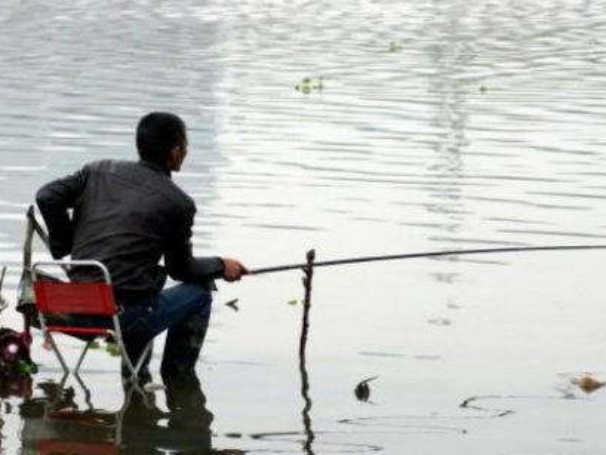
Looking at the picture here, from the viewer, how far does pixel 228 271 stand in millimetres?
10770

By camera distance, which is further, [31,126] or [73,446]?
[31,126]

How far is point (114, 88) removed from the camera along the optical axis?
2855 centimetres

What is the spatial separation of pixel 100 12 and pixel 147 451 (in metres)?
37.6

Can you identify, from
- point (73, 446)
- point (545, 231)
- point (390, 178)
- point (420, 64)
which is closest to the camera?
point (73, 446)

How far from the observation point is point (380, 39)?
39.0m

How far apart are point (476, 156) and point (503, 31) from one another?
2035 cm

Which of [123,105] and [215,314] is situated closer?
[215,314]

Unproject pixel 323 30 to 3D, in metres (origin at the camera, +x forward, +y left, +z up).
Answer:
(41.96, -0.42, 4.01)

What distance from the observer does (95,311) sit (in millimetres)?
10231

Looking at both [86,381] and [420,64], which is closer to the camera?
[86,381]

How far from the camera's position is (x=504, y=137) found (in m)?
23.2

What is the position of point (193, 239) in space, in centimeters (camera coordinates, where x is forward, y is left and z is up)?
(1607, 85, -9)

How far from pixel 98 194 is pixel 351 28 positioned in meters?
31.9

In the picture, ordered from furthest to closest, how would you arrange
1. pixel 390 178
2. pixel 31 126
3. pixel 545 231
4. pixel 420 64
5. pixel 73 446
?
pixel 420 64 → pixel 31 126 → pixel 390 178 → pixel 545 231 → pixel 73 446

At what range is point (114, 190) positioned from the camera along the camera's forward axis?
10631 millimetres

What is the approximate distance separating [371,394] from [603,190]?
325 inches

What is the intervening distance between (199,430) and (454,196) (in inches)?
339

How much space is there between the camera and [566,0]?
172ft

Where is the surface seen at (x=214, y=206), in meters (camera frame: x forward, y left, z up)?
(17.93, 0.77, 0.18)

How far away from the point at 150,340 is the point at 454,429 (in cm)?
173

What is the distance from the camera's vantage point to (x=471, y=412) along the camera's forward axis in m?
10.6

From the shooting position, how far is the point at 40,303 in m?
10.3
